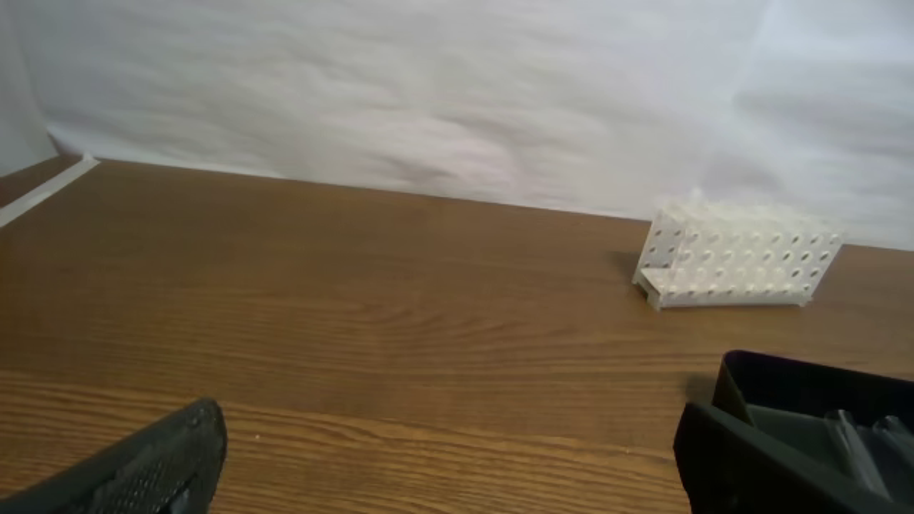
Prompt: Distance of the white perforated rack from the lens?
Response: 43.7 cm

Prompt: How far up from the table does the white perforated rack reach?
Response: 9.1 cm

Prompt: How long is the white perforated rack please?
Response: 18.1 cm

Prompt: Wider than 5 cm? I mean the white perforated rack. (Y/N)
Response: Y

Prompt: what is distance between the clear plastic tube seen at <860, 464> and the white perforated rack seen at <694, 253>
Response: 19.7 cm

